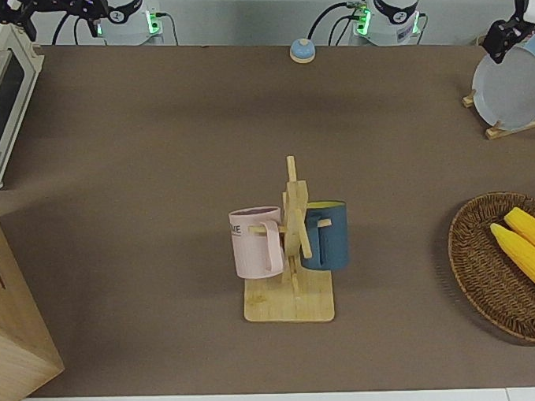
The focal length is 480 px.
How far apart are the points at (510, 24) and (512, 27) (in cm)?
0.4
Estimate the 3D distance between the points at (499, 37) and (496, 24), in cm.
2.1
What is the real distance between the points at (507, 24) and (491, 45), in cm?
4.7
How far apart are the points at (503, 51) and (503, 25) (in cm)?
6.0
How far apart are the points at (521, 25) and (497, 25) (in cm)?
3.4
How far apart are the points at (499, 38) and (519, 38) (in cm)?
4.1
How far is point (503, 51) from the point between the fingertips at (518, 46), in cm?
6.9
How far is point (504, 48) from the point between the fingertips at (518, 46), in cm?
7.4
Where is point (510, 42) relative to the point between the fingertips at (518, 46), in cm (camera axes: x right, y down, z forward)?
-4.4, 0.5, -6.0
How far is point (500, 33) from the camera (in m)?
0.717
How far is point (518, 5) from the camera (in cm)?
69.6
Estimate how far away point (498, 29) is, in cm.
71.7
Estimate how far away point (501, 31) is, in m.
0.713
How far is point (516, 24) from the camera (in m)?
0.715
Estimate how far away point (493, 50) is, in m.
0.747
